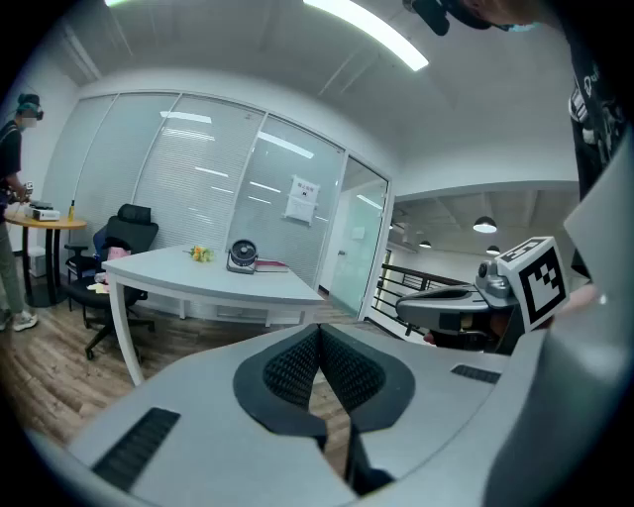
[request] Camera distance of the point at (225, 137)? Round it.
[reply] 1.2 meters.
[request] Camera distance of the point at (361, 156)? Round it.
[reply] 2.0 meters.
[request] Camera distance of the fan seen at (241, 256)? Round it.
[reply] 0.8 meters.
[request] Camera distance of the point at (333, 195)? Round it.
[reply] 1.9 meters.
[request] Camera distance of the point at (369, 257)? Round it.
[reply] 2.4 meters.
